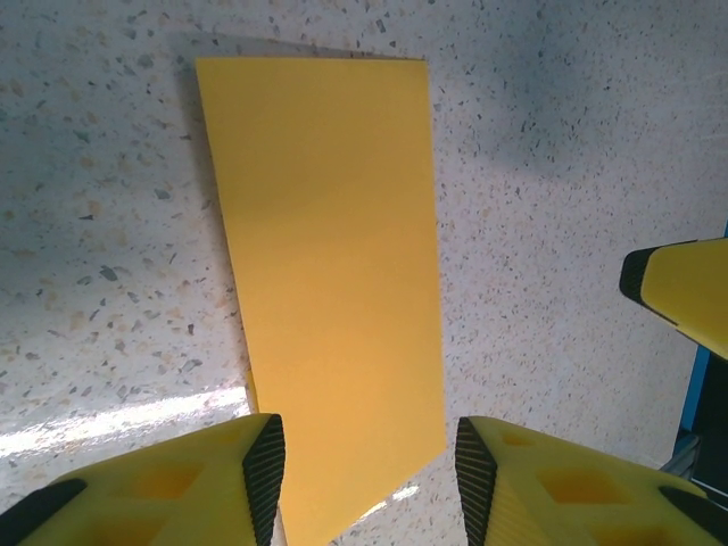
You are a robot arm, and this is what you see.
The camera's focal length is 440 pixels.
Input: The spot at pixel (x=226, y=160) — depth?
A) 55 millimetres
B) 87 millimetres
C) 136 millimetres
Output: C) 136 millimetres
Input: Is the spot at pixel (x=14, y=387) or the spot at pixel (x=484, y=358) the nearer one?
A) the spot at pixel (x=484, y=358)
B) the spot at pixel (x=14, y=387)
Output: B) the spot at pixel (x=14, y=387)
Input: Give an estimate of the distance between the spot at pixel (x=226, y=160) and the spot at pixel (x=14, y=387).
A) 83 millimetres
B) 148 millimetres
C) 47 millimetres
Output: A) 83 millimetres
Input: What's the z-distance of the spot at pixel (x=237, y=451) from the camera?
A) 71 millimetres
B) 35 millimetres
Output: A) 71 millimetres
